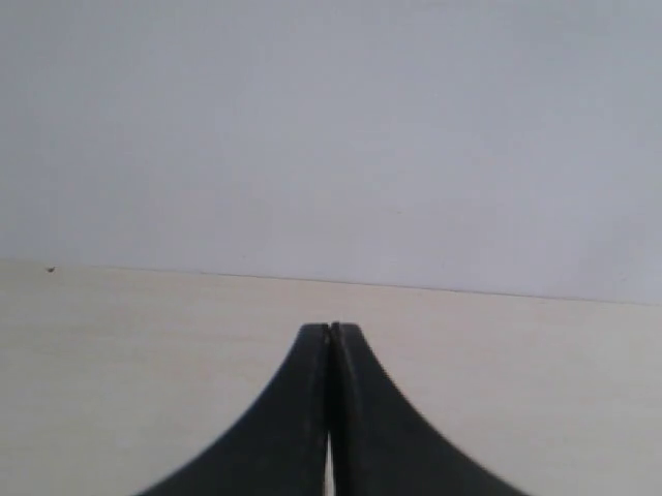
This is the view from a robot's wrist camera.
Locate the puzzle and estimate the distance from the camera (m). Not in view
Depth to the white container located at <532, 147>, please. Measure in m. Not in view
